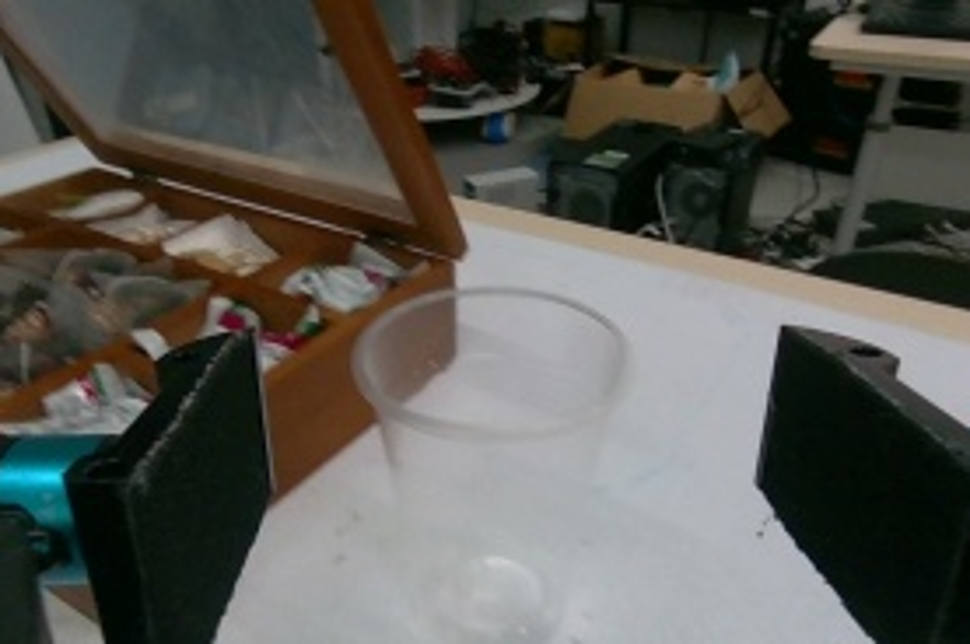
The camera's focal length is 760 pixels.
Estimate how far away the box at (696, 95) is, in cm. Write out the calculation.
Actual size ≈ 66.2 cm
Endpoints: (571, 98), (774, 94)
Apparent size = √((774 − 571)² + (98 − 94)²) = 203 px
Distance from the camera = focal length × actual size ÷ apparent size = 760 × 66.2 ÷ 203 = 247.8 cm
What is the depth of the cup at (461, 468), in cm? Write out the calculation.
Actual size ≈ 10.2 cm
Endpoints: (421, 618), (510, 287)
Apparent size = √((510 − 421)² + (618 − 287)²) = 343 px
Distance from the camera = focal length × actual size ÷ apparent size = 760 × 10.2 ÷ 343 = 22.6 cm
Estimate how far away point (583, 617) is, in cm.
24.0
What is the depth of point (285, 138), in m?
0.332
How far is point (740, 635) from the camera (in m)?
0.234
